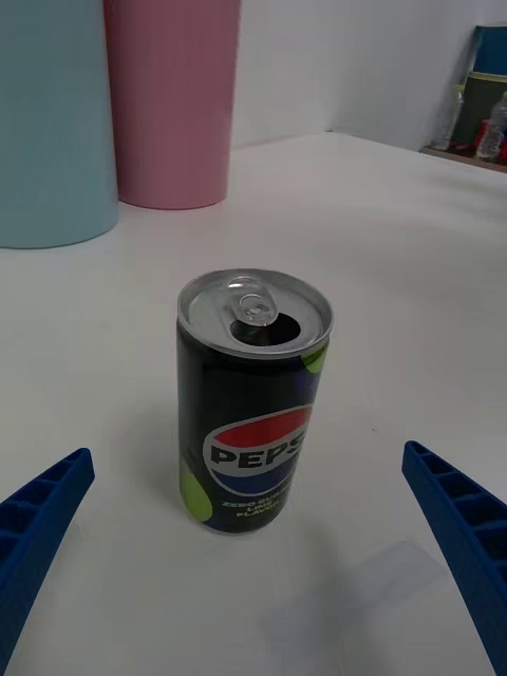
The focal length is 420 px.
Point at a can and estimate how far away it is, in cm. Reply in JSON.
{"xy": [255, 401], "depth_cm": 13.0}
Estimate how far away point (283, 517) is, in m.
0.190
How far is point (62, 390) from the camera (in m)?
0.238
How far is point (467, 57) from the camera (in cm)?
144.0
